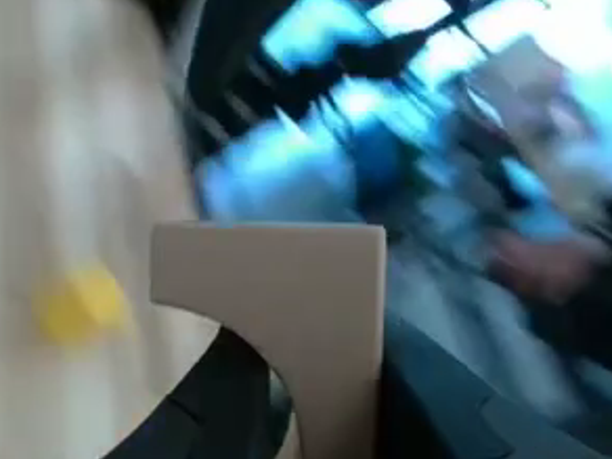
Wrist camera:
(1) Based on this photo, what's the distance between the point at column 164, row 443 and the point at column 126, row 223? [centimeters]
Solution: 39.1
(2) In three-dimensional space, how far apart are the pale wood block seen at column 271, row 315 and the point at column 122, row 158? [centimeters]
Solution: 41.7
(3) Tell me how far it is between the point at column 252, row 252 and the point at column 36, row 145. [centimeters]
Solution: 35.5
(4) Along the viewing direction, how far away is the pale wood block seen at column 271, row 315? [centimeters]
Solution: 8.5
